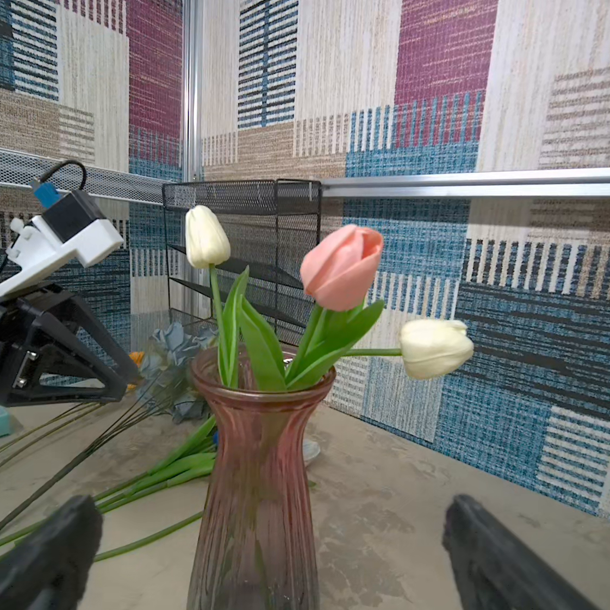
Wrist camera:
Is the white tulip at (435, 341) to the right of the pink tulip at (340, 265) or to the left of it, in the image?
right
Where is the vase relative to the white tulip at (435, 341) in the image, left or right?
left
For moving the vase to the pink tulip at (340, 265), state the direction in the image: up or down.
up
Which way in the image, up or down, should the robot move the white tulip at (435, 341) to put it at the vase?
down
